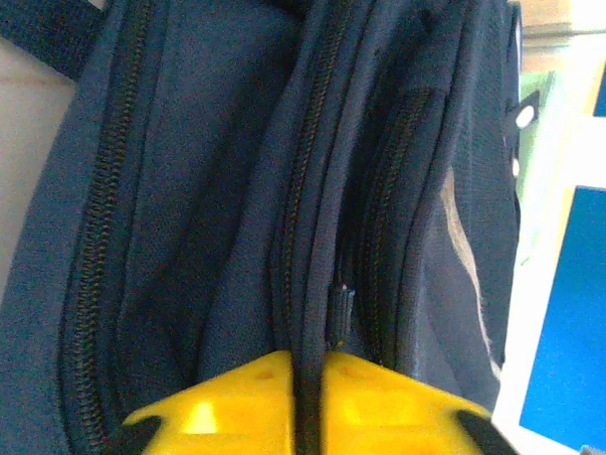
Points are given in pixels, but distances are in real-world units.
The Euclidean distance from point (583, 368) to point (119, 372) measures 29 inches.
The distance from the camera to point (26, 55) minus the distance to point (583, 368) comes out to -20 inches.
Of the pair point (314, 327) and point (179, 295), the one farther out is point (179, 295).
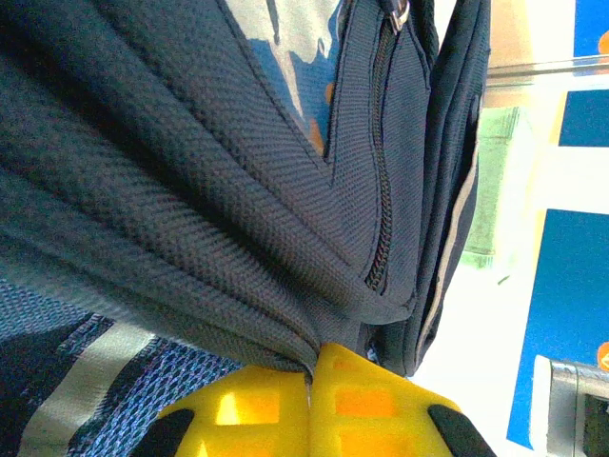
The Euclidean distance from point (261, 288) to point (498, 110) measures 21 inches.
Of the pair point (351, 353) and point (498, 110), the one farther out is point (498, 110).
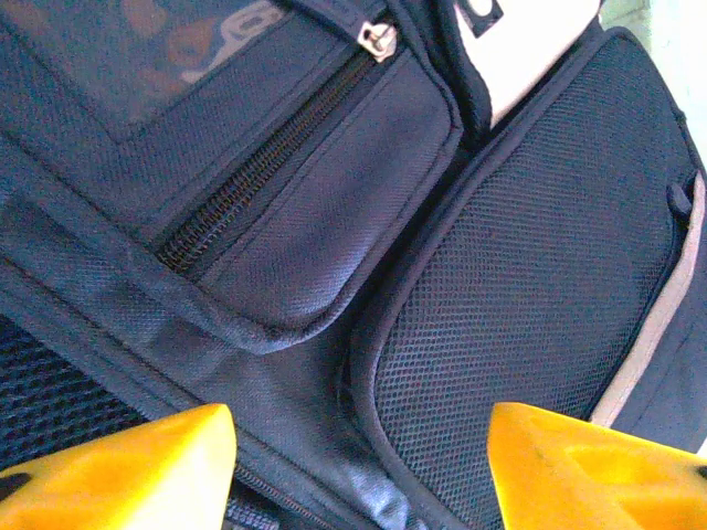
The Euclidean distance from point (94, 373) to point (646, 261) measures 9 inches.
